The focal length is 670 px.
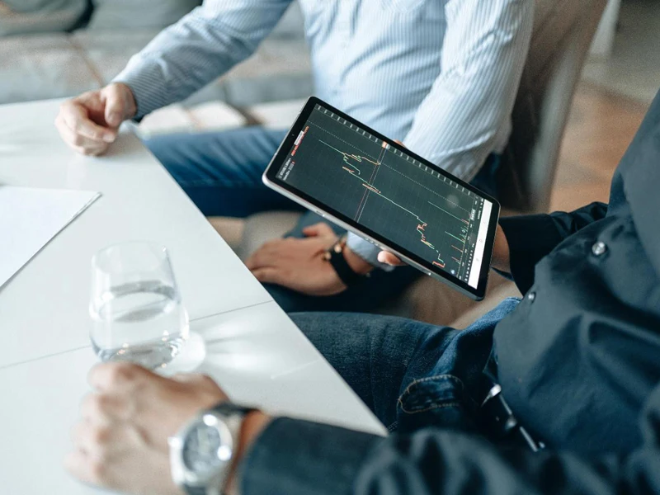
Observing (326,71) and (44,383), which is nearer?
(44,383)

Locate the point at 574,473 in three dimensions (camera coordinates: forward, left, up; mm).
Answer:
(478, -176, -163)

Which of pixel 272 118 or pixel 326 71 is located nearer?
pixel 326 71

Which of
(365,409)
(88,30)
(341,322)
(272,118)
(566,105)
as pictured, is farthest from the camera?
(88,30)

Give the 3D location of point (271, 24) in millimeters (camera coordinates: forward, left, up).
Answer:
(1483, 131, 497)

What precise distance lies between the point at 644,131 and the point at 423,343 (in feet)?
1.20

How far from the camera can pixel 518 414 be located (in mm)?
673

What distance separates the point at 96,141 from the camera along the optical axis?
3.25 ft

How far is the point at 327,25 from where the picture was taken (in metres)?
1.34

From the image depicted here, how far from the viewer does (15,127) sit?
3.57ft

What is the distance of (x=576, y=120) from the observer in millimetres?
3060

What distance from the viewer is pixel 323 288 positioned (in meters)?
1.14

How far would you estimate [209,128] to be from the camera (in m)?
2.11

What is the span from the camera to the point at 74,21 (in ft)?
8.90

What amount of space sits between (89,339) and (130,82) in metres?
0.68

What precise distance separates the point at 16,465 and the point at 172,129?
1.72 m

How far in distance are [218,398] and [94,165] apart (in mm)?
569

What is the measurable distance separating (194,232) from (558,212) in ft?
1.69

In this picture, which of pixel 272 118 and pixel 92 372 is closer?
pixel 92 372

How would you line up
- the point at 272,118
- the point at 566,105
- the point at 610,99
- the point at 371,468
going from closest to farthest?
1. the point at 371,468
2. the point at 566,105
3. the point at 272,118
4. the point at 610,99

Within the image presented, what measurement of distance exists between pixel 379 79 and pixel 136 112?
1.52 ft

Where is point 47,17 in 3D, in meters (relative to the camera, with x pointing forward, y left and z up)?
(2.64, 1.12, 0.91)

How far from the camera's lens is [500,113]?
3.88ft
